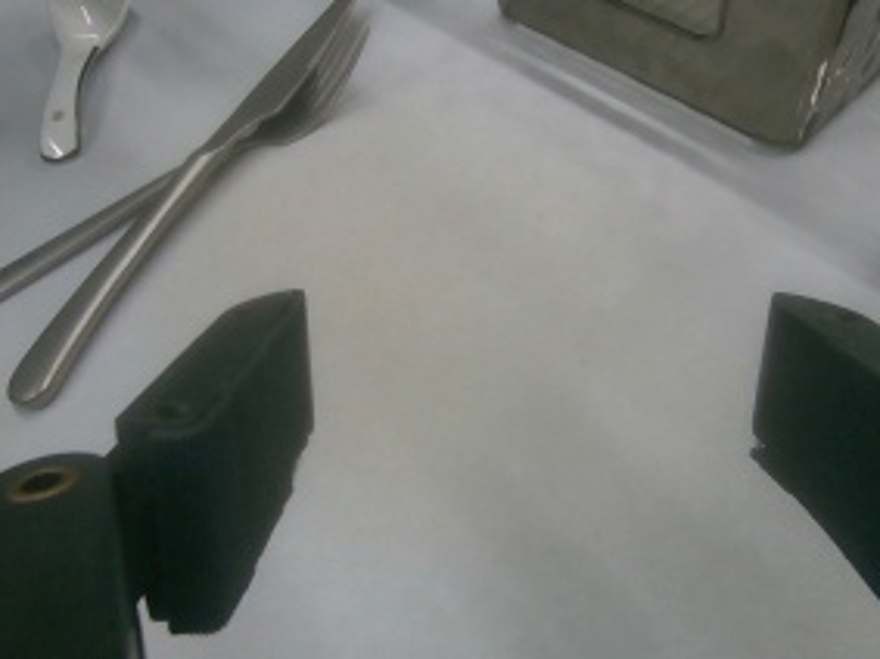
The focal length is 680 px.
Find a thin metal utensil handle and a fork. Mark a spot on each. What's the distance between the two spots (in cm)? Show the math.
Thin metal utensil handle: pixel (29, 265), depth: about 24.9 cm
Fork: pixel (334, 38), depth: about 28.9 cm
Difference across the image: about 14.4 cm
Depth difference = 28.9 - 24.9 = 4.0 cm
Straight-line distance = sqrt(difference across the image^2 + depth difference^2) = sqrt(14.4^2 + 4.0^2) = 14.9 cm
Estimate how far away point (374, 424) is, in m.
0.194
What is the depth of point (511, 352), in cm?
20.2
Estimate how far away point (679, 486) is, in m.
0.172
